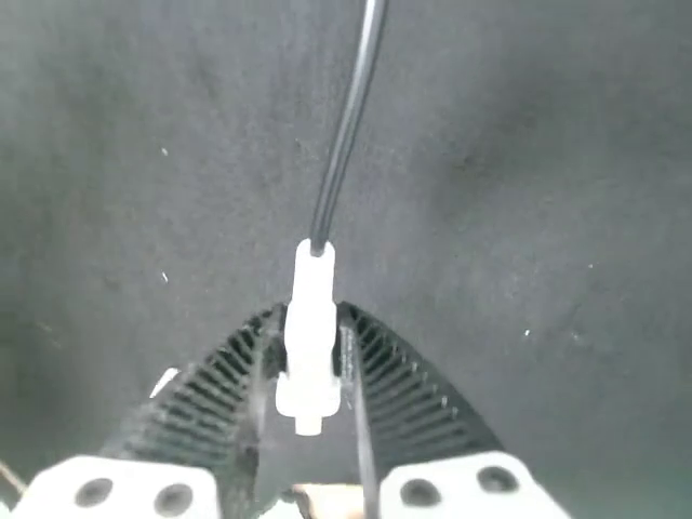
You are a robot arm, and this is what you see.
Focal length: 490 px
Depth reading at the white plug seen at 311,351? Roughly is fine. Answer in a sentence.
The white plug seen at 311,351 lies at roughly 12 centimetres from the camera.
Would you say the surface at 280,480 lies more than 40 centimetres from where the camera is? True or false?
false
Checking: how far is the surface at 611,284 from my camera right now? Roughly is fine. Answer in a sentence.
Looking through the camera, the surface at 611,284 is about 19 centimetres away.
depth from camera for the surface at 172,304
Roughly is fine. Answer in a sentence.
The camera is separated from the surface at 172,304 by 20 centimetres.
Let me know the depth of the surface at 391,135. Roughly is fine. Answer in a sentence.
The distance between the lens and the surface at 391,135 is 17 centimetres.
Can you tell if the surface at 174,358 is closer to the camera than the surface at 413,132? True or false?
false
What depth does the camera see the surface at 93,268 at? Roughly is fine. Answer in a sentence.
In camera coordinates, the surface at 93,268 has a depth of 19 centimetres.
